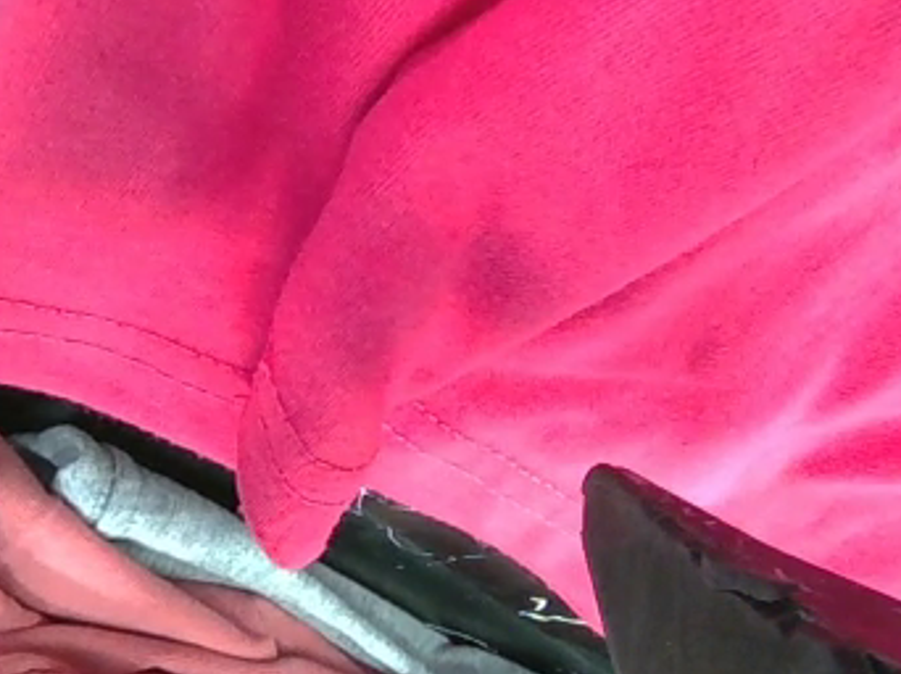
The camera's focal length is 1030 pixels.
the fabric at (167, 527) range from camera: 202 mm.
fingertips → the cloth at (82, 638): 77 mm.
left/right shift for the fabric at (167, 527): Left 25 mm.
